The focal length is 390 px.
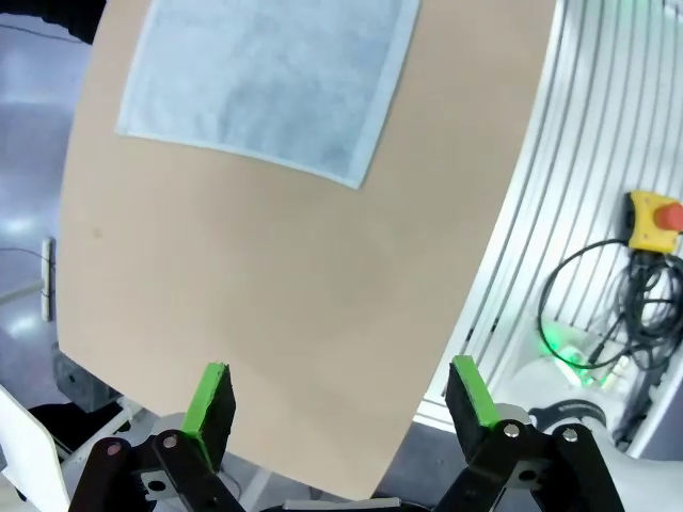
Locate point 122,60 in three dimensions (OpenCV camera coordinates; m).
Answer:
(-0.303, -0.283, 0.426)

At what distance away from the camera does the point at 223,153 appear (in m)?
0.425

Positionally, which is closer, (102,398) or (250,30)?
(250,30)

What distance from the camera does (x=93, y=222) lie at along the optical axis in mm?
489

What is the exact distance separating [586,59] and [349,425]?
2.012 ft

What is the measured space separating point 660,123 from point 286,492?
6.569 ft

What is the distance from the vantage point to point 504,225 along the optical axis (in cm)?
50.7

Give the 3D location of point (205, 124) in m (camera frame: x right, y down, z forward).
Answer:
(-0.160, -0.165, 0.421)

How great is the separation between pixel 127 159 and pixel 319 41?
0.963ft

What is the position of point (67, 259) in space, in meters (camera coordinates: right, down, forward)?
(-0.440, -0.006, 0.518)

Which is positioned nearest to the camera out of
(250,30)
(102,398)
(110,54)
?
(250,30)

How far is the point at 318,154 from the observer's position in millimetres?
402

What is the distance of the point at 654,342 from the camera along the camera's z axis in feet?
1.500

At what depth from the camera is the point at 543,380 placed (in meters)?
0.473

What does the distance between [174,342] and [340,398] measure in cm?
24.1

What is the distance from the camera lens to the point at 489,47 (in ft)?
1.116

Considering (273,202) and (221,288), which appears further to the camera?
(221,288)

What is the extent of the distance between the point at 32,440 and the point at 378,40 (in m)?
1.152

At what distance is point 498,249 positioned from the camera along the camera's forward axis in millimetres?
516

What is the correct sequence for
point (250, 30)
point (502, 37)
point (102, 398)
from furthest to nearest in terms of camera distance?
point (102, 398)
point (250, 30)
point (502, 37)

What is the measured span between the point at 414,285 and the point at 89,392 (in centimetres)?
147.5

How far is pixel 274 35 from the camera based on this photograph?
1.252 feet

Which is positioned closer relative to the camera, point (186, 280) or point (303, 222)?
point (303, 222)
